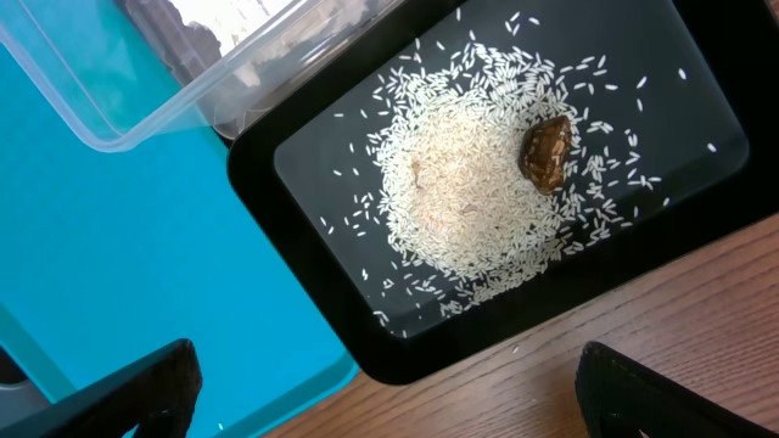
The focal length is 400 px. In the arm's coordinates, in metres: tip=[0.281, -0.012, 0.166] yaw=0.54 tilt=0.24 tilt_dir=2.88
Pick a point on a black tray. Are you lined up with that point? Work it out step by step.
Black tray: pixel (398, 359)
Spot straight below the gripper: (432, 206)
Offset right in the picture: about -0.019 m
Offset up in the picture: about -0.108 m
Picture right, in the arm's axes = (cos(yaw), sin(yaw)) = (cos(0.54), sin(0.54)) = (0.858, 0.514)
Picture up, in the arm's axes = (-sin(yaw), cos(yaw)) = (-0.514, 0.858)
Move = offset right * picture right + offset up * picture up = -0.019 * (0.858, 0.514) + (-0.108) * (-0.514, 0.858) = (0.039, -0.102) m
New position = tip + move = (0.281, -0.012) + (0.039, -0.102) = (0.320, -0.114) m
Distance to move = sqrt(0.039^2 + (-0.102)^2) = 0.109 m
Lined up (within 0.02 m)? 0.109 >= 0.02, so no
